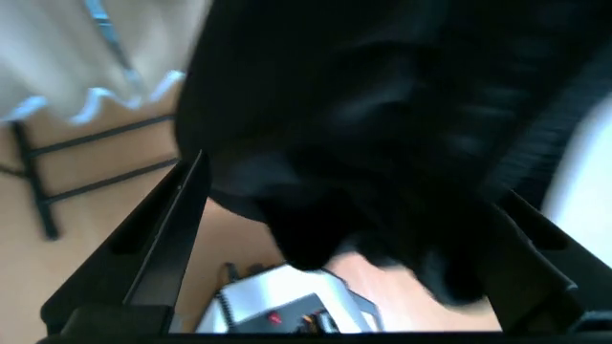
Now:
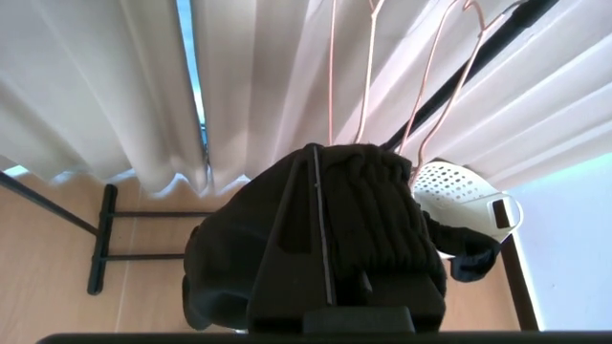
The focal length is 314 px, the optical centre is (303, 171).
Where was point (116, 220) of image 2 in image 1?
[42, 157]
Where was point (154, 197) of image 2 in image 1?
[76, 122]
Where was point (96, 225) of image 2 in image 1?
[21, 169]
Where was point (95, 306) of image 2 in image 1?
[61, 251]
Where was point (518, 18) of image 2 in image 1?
out of view
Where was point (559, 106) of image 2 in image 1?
out of view
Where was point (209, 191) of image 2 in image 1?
[141, 98]
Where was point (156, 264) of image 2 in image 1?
[111, 190]
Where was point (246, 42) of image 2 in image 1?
out of view
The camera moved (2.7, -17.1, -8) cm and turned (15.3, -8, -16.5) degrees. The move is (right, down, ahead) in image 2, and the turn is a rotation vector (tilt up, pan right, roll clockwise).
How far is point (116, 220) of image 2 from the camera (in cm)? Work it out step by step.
Same point in image 1: (42, 157)
Lens distortion: small
With the camera's turn undone = (42, 157) rotated by (-15.3, 8, 16.5) degrees = (111, 177)
Shift in y = 177 - 220 = -43 px
Pixels from centre = 177 - 171 = 6 px
Depth = (focal length * move down - pixels from centre * move ahead) / shift = (314 * (-17.1) - 6 * (-8)) / (-43) = (-5369.4 - (-48)) / (-43) = -5321.4 / (-43) = 123.8 cm
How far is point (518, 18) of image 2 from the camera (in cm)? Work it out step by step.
Same point in image 1: out of view, so can't triangulate
Estimated depth: about 33.1 cm
